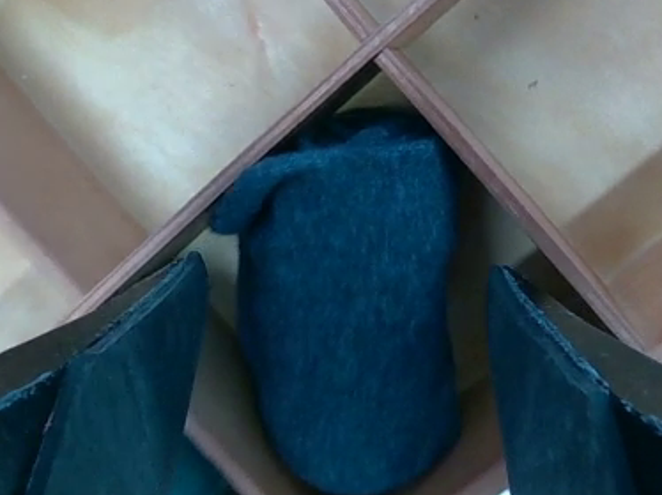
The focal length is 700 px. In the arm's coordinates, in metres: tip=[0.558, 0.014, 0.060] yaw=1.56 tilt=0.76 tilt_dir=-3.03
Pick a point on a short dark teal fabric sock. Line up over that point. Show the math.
Short dark teal fabric sock: pixel (346, 218)
Spot straight below the gripper: (345, 279)
Gap right in the picture ≈ 0.003 m
Gap up in the picture ≈ 0.015 m
Picture right, in the arm's axes = (cos(yaw), sin(yaw)) = (cos(1.56), sin(1.56)) = (0.011, 1.000)
Picture up, in the arm's axes = (-sin(yaw), cos(yaw)) = (-1.000, 0.011)
Move = gap right × picture right + gap up × picture up = 0.003 × (0.011, 1.000) + 0.015 × (-1.000, 0.011) = (-0.015, 0.003) m
Target = tip + move = (0.558, 0.014) + (-0.015, 0.003) = (0.543, 0.017) m
Distance to move = √((-0.015)² + 0.003²) = 0.015 m
Already lined up (within 0.02 m)? 0.015 < 0.02, so yes
